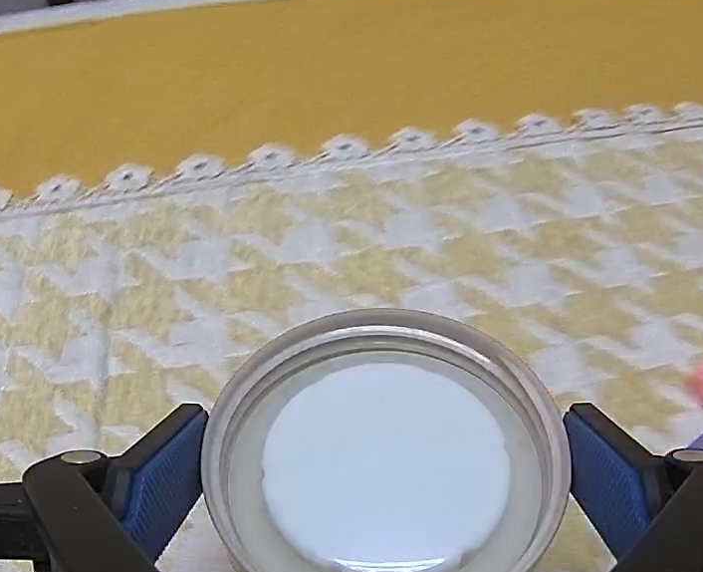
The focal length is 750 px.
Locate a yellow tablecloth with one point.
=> [293, 91]
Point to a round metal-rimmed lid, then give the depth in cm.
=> [391, 478], 13.8 centimetres
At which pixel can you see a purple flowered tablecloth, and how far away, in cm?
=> Not in this picture.
